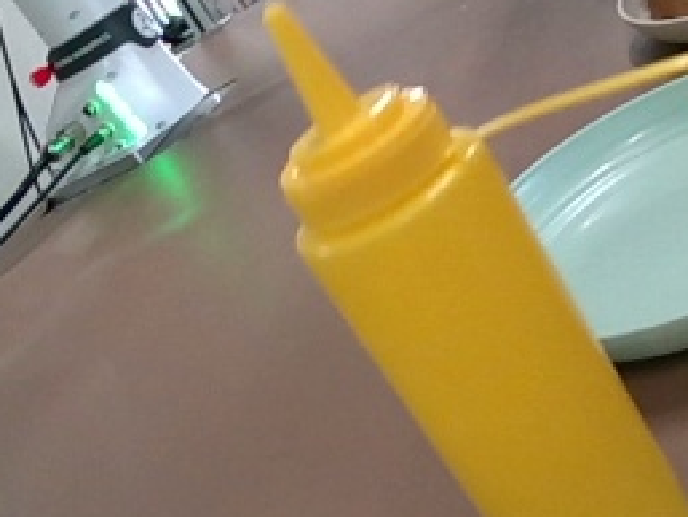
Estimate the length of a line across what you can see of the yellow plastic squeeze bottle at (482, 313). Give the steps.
Physical span ≈ 4.7 cm
Opposite edges: (383, 370), (555, 272)
Apparent span = √((555 - 383)² + (370 - 272)²) = 198 px
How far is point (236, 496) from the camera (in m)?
0.429
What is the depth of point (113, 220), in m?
0.968
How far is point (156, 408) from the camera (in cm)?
55.1
